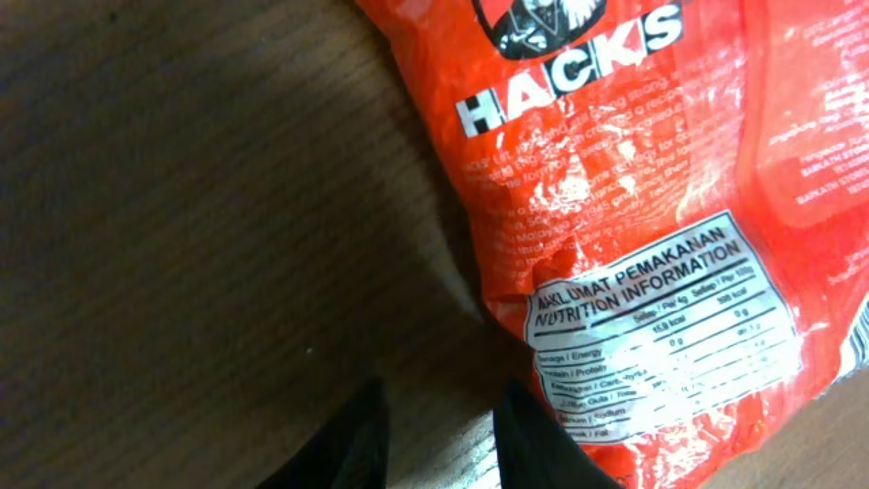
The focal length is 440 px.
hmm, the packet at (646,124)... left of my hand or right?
right
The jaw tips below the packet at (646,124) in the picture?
yes
